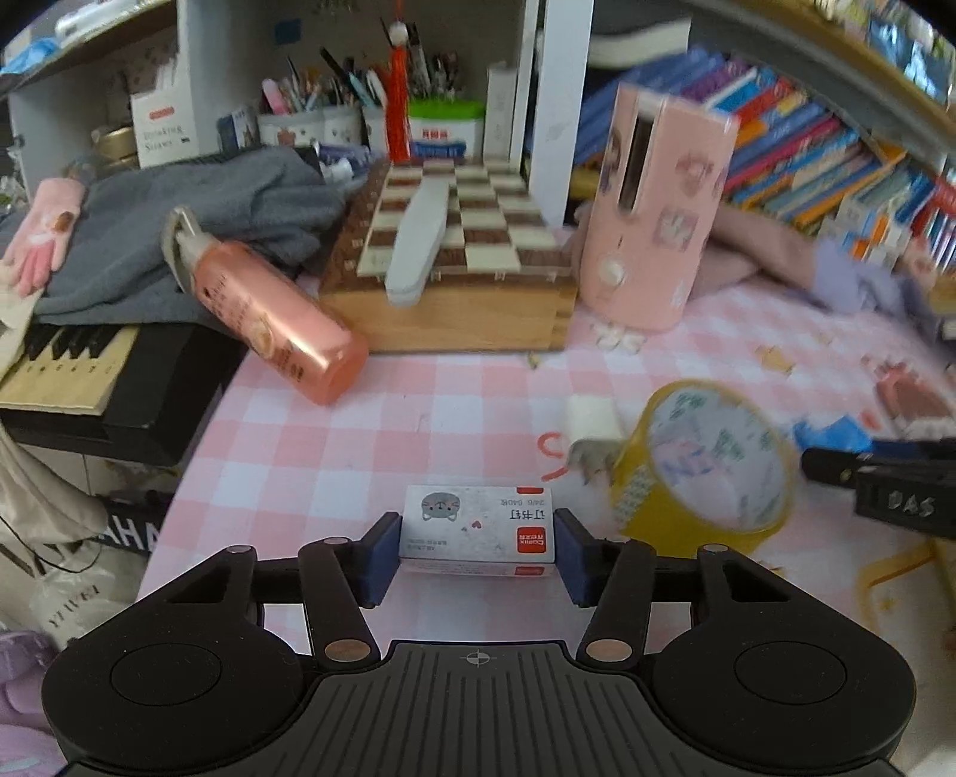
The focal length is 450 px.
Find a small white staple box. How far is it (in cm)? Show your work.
Location: (456, 529)
Edge pixels: (476, 574), (477, 486)
Apparent size = sqrt((477 - 476)^2 + (574 - 486)^2) = 88 px
True size ≈ 2.9 cm
Distance = focal length * true size / apparent size = 450 * 2.9 / 88 = 14.8 cm
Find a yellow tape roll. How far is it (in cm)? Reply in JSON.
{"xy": [705, 470], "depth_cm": 21.2}
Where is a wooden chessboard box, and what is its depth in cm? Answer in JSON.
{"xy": [499, 290], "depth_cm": 23.0}
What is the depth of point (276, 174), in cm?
28.1
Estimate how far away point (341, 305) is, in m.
0.222
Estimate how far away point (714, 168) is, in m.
0.205
